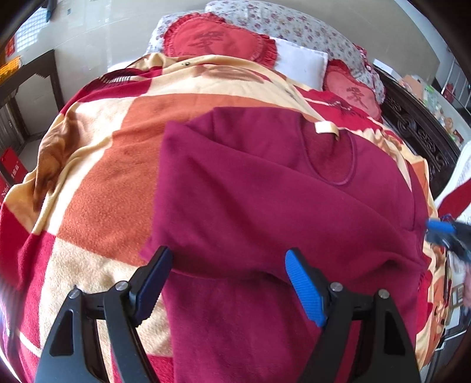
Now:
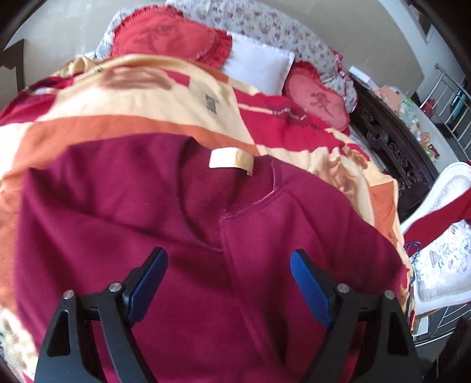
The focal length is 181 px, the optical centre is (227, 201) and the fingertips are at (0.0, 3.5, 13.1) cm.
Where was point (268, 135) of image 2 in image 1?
[333, 119]
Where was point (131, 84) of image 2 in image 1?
[228, 76]
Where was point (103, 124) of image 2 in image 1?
[227, 100]
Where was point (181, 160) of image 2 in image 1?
[301, 126]
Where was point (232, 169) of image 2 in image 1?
[331, 134]
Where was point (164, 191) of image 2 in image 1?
[298, 143]
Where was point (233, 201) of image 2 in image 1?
[332, 155]
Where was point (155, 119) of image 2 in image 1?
[266, 102]
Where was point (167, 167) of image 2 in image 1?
[294, 129]
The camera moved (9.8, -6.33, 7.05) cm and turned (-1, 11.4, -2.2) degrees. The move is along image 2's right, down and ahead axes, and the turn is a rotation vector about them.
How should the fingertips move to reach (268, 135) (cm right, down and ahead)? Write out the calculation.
Same point in image 1: (333, 119)
Lens distortion: too large to triangulate
Depth ≈ 25.1 cm
Right of the camera ≈ 6.0 cm
Down from the camera ≈ -9.8 cm
Offset = (right, down, depth) - fingertips = (6.0, -9.8, 25.1) - (0.0, 3.5, 13.1) = (6.0, -13.3, 12.0) cm
Between the fingers? no
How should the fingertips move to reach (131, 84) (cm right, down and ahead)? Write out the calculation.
Same point in image 1: (228, 76)
Lens distortion: too large to triangulate
Depth ≈ 19.1 cm
Right of the camera ≈ -13.7 cm
Down from the camera ≈ -16.7 cm
Offset = (right, down, depth) - fingertips = (-13.7, -16.7, 19.1) - (0.0, 3.5, 13.1) = (-13.7, -20.2, 6.0) cm
Between the fingers? no
